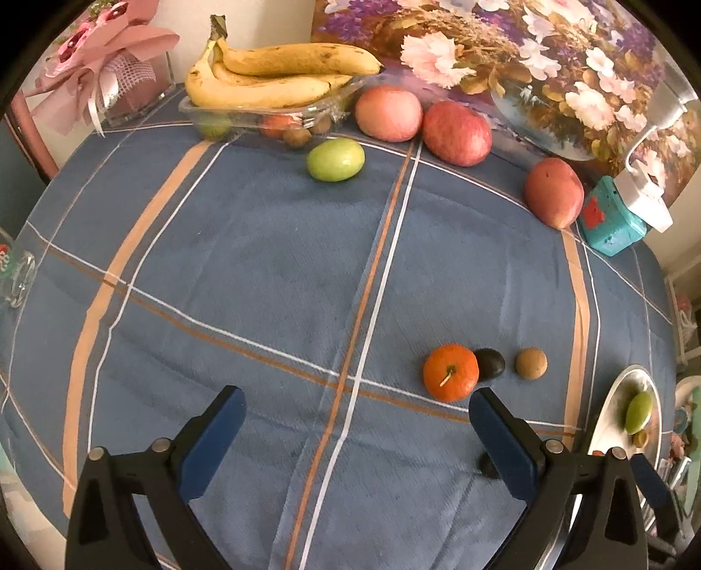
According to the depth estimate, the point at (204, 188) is 20.5 centimeters from the camera.
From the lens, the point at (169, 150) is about 22.2 centimeters away.
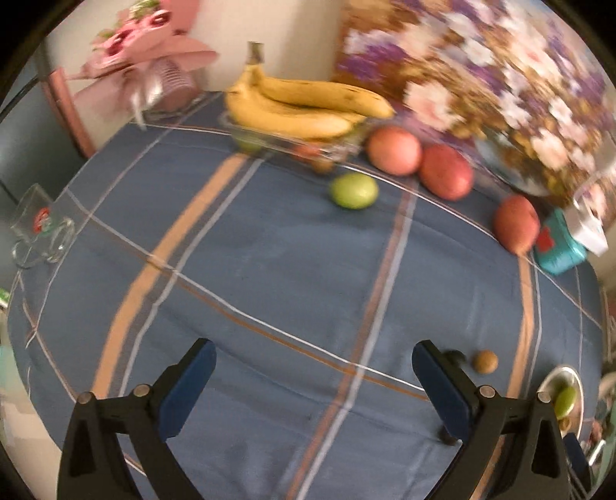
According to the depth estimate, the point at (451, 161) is 23.6 centimeters from the camera.
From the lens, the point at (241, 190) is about 25.8 centimeters away.
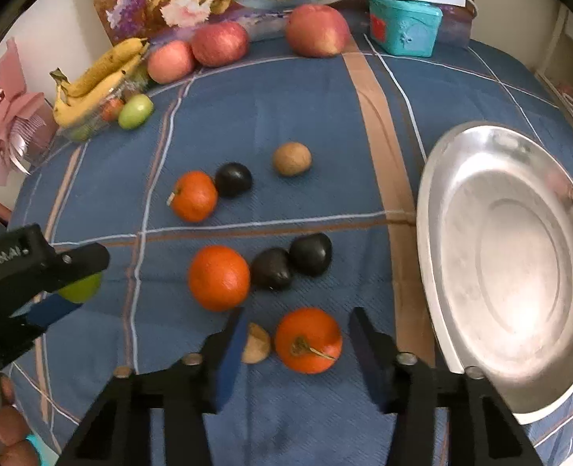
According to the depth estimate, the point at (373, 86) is 19.2 centimeters from the camera.
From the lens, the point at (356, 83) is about 19.8 centimeters away.
